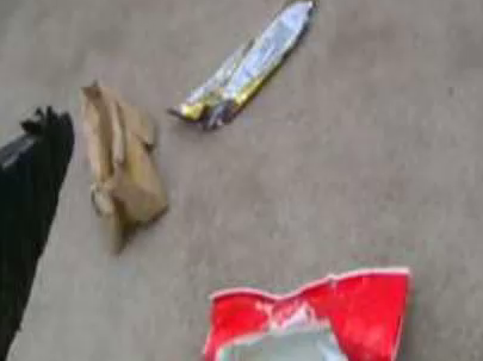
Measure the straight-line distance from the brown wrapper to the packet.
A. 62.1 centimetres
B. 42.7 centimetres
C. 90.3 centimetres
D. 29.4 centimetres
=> D.
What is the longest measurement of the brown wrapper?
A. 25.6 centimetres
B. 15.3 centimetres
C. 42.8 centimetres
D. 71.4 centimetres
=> B.
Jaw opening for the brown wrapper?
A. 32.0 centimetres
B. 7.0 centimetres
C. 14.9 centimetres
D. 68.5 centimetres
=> B.
